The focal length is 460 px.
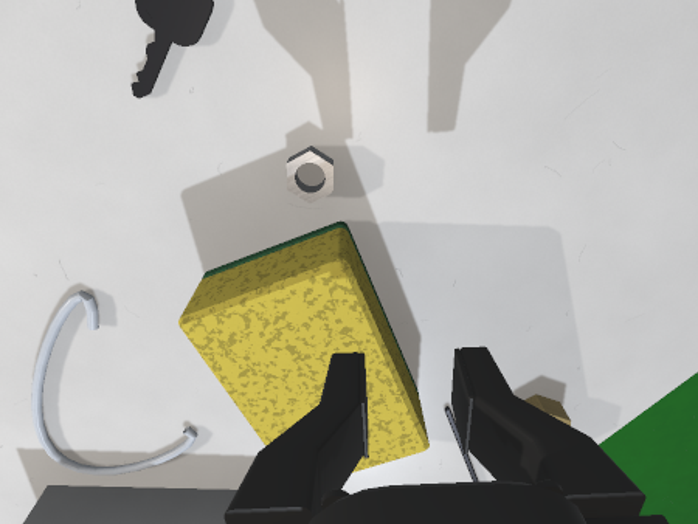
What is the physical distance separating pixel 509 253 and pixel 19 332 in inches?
8.19

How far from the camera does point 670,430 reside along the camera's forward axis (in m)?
1.264

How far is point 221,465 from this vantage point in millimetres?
239

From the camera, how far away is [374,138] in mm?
169

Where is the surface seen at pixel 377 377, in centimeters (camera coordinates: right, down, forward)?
(1.1, 4.3, 16.8)

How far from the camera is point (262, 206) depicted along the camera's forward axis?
0.179 meters

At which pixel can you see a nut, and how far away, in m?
(303, 188), 0.170 m

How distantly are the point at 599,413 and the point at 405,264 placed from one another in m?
0.137

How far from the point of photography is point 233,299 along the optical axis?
15.5 cm

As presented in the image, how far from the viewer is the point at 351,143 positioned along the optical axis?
0.169 meters

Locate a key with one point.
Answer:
(169, 14)

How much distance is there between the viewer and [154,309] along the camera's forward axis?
198 mm

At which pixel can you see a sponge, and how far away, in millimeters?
(293, 334), 159 millimeters

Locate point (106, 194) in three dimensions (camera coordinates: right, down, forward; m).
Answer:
(-0.088, -0.024, 0.177)

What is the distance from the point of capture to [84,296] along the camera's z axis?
0.191 meters
